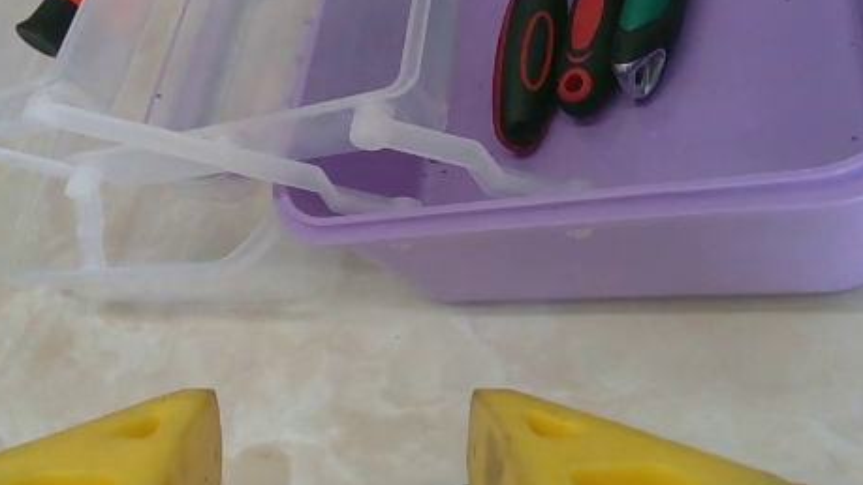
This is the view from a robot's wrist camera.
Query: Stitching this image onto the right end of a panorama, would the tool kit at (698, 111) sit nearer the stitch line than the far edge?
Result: no
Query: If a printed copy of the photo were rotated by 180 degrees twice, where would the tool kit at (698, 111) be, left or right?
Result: right
